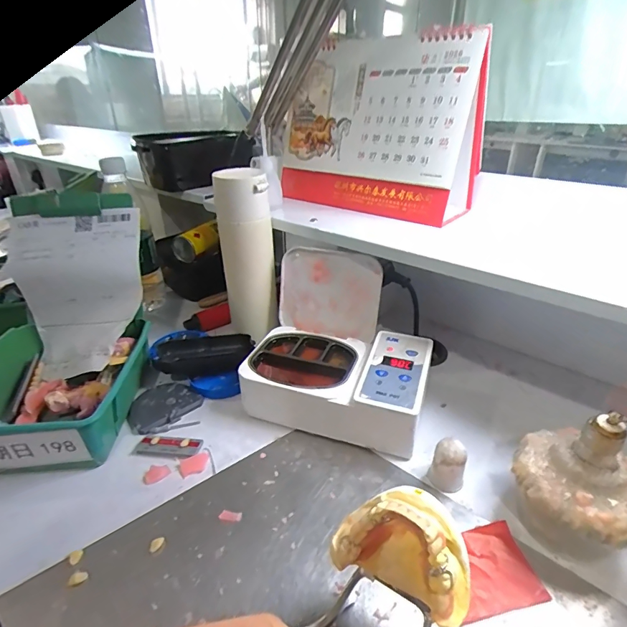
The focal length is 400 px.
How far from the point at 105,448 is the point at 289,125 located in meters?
0.48

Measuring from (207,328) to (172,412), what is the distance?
6.70 inches

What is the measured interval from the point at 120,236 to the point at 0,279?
0.20 meters

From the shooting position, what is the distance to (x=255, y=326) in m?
0.55

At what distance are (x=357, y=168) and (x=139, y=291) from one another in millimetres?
304

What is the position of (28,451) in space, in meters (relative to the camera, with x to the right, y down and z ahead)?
(-0.248, 0.120, 0.350)

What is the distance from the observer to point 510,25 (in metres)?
0.48

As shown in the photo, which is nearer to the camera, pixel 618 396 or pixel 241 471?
pixel 241 471

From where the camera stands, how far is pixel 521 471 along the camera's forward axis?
0.991 feet

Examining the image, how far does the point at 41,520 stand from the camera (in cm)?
33.0

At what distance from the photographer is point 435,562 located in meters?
0.21

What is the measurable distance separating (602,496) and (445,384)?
217 mm

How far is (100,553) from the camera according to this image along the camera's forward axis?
305 mm

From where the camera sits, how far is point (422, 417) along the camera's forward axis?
0.43 meters

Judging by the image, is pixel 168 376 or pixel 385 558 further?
pixel 168 376

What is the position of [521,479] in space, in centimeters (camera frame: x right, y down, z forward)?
(15.5, 12.4, 29.9)

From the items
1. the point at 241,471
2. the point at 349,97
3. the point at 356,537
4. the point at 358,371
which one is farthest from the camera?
the point at 349,97

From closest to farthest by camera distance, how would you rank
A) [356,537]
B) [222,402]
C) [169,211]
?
1. [356,537]
2. [222,402]
3. [169,211]

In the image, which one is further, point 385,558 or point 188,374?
point 188,374

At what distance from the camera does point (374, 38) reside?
1.565ft

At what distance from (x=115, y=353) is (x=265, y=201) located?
241 mm

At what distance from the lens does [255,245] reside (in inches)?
19.72

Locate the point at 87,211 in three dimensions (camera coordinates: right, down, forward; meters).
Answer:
(-0.258, -0.116, 0.457)
